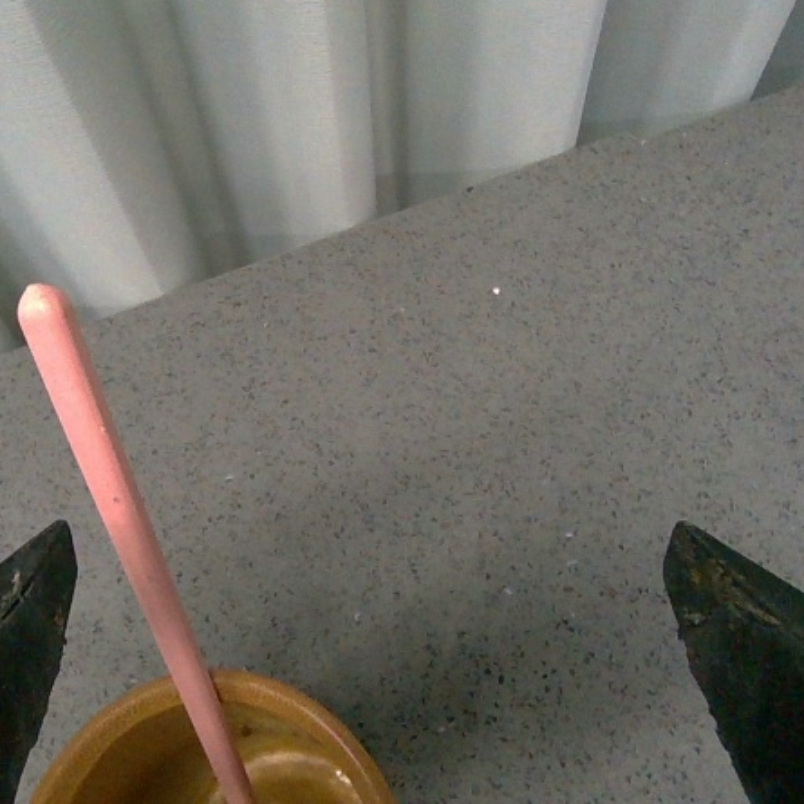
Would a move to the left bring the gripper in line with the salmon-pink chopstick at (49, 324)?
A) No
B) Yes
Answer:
B
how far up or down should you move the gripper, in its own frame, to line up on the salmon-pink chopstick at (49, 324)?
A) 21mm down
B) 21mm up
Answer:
B
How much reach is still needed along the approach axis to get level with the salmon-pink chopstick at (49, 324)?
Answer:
26mm
